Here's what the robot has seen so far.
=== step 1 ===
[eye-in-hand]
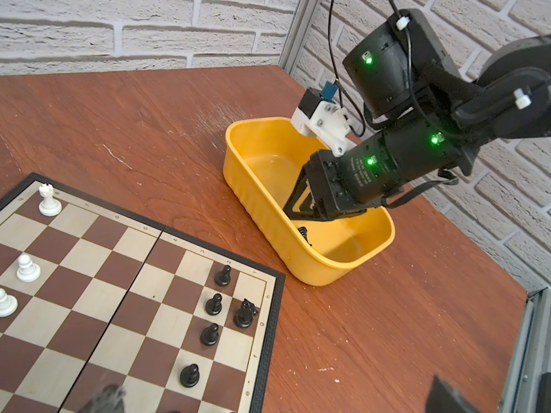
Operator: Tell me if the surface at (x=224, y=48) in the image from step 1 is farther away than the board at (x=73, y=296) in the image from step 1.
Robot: yep
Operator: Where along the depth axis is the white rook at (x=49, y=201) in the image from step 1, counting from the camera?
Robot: 30.2 centimeters
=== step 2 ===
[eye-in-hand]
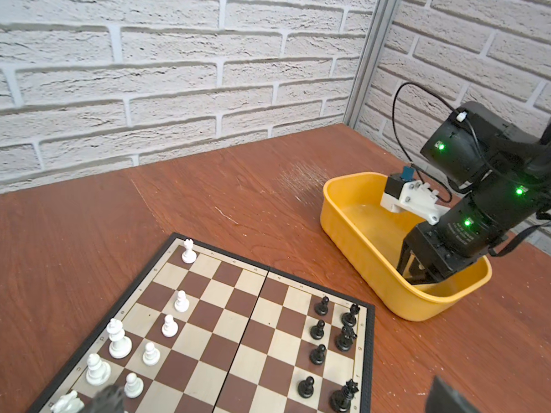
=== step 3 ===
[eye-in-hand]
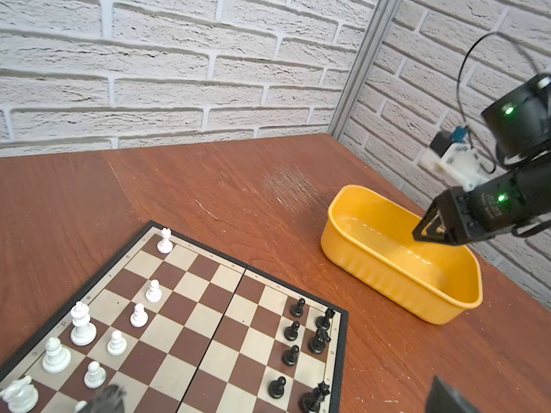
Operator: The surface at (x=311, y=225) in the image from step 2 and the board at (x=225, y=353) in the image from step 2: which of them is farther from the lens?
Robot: the surface at (x=311, y=225) in the image from step 2
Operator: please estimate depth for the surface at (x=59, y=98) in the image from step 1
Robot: 44.0 centimeters
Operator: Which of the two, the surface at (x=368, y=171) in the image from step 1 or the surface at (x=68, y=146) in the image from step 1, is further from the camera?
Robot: the surface at (x=68, y=146) in the image from step 1
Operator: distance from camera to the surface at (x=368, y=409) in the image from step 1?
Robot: 31.0 centimeters
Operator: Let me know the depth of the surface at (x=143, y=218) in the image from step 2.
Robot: 47.1 centimeters
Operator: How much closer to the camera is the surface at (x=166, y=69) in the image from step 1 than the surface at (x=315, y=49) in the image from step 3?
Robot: 12.9 centimeters
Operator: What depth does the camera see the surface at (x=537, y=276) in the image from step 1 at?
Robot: 59.3 centimeters
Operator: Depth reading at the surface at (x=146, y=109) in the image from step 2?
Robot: 53.9 centimeters
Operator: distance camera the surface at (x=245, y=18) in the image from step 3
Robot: 57.4 centimeters
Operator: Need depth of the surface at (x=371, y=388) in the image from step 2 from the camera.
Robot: 33.4 centimeters
